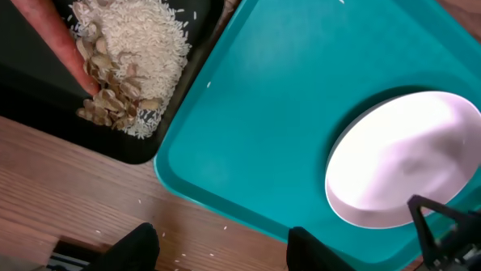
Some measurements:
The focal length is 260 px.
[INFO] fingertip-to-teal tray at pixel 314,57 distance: 8.8in
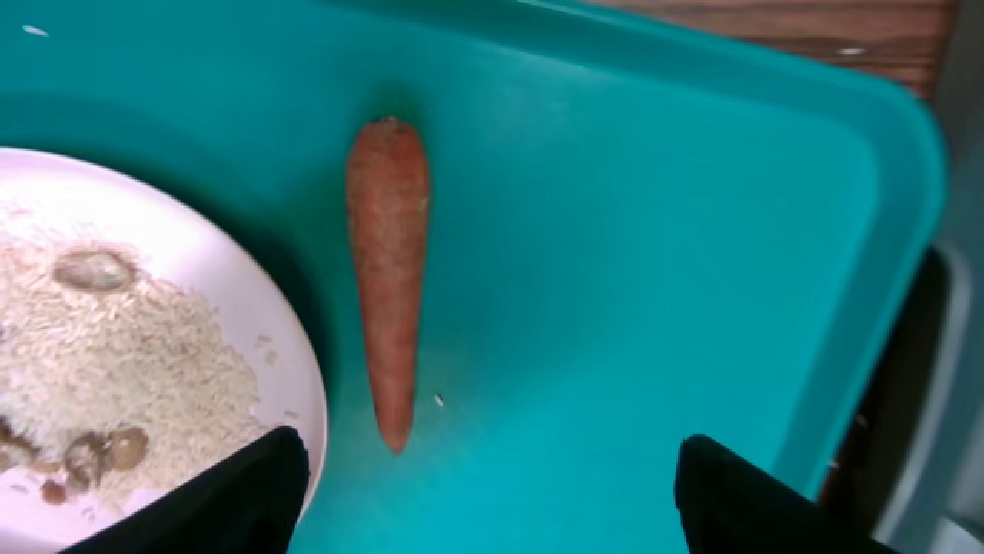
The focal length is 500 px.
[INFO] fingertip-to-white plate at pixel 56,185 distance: 6.8in
